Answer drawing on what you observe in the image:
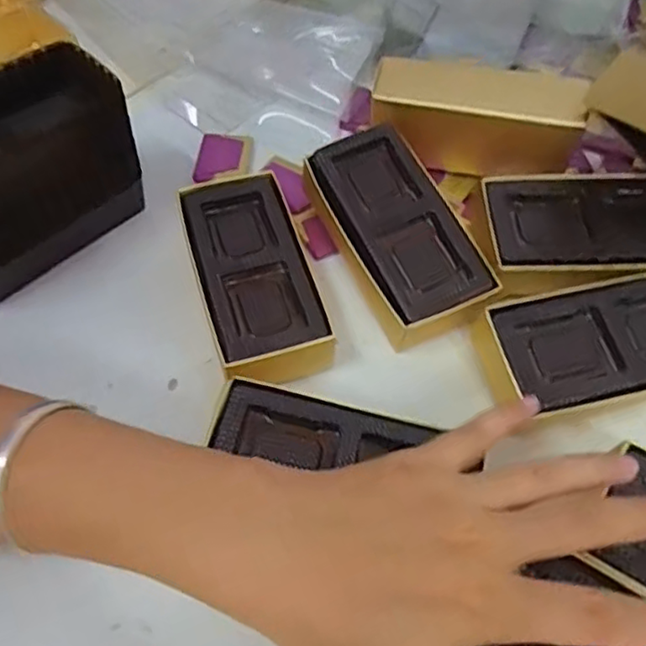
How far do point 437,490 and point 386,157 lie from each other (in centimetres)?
18.4

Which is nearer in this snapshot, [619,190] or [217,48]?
[619,190]

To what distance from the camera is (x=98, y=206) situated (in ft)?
1.139

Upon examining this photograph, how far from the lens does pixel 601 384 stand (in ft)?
0.987

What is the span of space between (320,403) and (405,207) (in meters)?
0.117

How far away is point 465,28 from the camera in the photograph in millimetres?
420

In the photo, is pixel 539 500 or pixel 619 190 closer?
pixel 539 500

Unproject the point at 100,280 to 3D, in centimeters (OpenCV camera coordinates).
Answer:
(-12.3, -2.3, 35.8)

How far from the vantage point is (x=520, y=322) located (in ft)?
1.027

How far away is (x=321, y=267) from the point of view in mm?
369

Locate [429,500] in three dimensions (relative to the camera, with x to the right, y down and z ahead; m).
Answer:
(0.037, 0.061, 0.231)

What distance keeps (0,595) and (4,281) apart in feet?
0.501

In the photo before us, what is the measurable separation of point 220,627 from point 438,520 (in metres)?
0.105

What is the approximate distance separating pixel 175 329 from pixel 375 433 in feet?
0.401

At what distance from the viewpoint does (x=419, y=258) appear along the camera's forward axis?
332mm

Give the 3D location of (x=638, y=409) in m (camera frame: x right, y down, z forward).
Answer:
(0.153, 0.042, 0.325)

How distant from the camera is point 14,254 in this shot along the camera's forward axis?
326 mm

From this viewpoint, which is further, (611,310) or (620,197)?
(620,197)

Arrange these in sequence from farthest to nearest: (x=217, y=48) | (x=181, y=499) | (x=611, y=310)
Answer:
1. (x=217, y=48)
2. (x=611, y=310)
3. (x=181, y=499)

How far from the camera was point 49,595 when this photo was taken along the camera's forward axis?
0.896 ft

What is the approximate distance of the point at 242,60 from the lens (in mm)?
456

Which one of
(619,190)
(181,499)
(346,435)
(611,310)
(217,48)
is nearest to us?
(181,499)

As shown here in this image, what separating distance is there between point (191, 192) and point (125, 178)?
3.7cm
